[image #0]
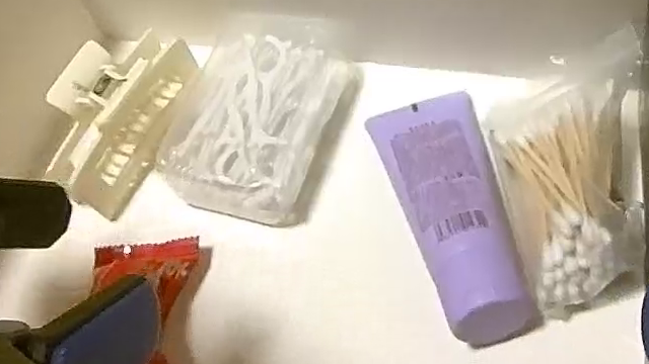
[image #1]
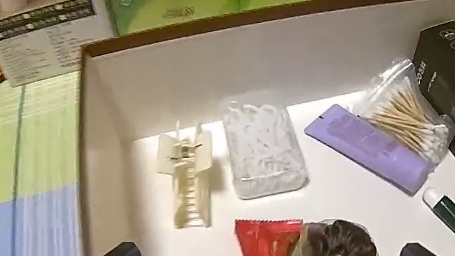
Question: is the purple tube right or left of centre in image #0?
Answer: right

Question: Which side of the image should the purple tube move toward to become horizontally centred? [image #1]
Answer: left

